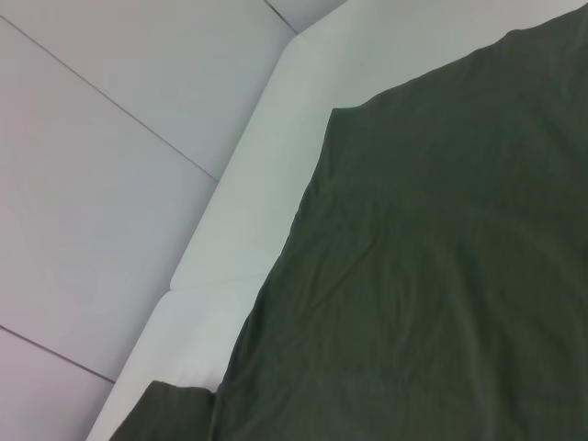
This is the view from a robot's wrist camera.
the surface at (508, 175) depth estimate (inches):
18.5
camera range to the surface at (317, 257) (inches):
24.0
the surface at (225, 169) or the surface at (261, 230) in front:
surface at (261, 230)
